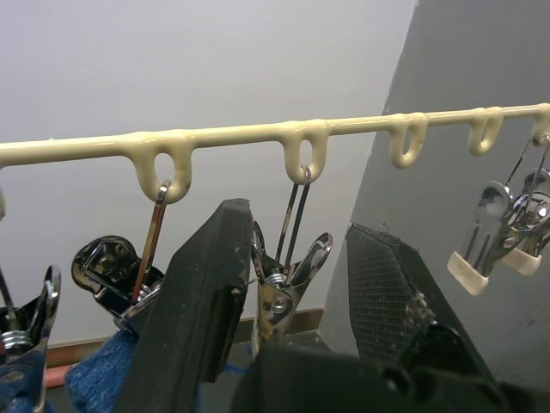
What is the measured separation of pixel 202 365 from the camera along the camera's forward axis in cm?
5.5

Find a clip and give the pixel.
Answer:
[279, 288]

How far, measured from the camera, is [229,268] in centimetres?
6.8

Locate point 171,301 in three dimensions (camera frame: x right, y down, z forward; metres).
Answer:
(-0.019, 0.017, 0.062)

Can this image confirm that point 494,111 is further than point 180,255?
Yes

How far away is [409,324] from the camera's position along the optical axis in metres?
0.067

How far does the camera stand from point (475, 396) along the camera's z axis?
0.050m

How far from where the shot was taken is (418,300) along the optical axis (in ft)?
0.221

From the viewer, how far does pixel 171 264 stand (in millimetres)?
71

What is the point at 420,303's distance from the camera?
6.7 cm

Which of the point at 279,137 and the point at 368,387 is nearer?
the point at 368,387

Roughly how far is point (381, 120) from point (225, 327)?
114mm

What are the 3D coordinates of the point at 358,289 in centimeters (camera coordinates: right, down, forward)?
(2.2, 2.1, 8.9)

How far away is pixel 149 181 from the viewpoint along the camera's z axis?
4.64 inches

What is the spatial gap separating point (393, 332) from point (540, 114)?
0.648 feet

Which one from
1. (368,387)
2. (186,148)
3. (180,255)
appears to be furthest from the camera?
(186,148)

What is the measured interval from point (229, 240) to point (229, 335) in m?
0.020

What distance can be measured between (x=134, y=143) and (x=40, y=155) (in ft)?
0.085
